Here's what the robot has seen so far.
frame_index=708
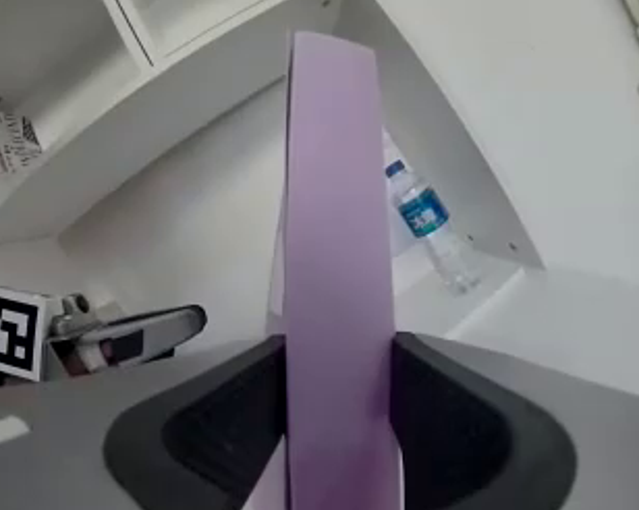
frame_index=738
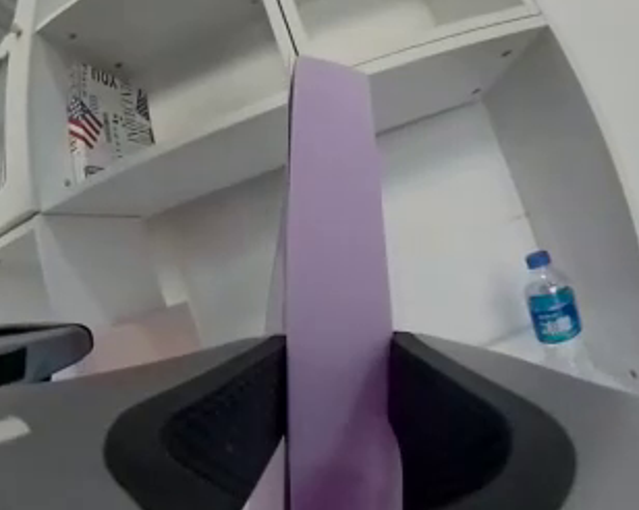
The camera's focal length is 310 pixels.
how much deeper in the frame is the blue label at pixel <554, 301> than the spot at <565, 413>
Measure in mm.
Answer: Around 285 mm
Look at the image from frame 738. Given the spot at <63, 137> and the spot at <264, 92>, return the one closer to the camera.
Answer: The spot at <63, 137>
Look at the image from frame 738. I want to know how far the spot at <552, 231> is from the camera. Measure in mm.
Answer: Around 425 mm
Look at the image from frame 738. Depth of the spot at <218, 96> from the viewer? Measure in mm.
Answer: Around 549 mm
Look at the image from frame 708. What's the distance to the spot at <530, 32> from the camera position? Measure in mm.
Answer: Around 532 mm
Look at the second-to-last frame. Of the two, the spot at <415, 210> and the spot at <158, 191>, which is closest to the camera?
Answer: The spot at <415, 210>
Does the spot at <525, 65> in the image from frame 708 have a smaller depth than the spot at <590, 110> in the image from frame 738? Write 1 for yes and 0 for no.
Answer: 0
